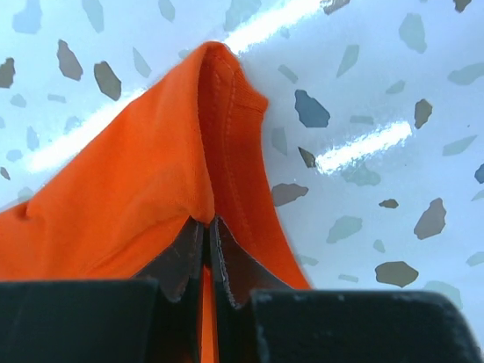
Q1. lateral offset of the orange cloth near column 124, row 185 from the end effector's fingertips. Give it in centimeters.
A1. 4.6 cm left, roughly.

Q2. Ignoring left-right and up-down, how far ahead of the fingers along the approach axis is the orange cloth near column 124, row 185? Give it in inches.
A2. Roughly 1.5 in ahead of the tips.

